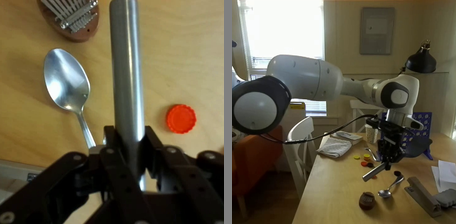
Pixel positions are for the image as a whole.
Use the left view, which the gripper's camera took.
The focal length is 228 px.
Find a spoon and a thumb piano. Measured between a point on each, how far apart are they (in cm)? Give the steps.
Spoon: pixel (66, 79), depth ≈ 22.8 cm
Thumb piano: pixel (77, 18), depth ≈ 21.8 cm
Difference in the image plane ≈ 5.8 cm
Depth difference = 22.8 - 21.8 = 1.0 cm
Total distance = sqrt(difference in the image plane^2 + depth difference^2) = sqrt(5.8^2 + 1.0^2) = 5.9 cm
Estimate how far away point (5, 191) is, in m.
0.21
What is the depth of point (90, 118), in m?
0.25
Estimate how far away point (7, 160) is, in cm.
24.8
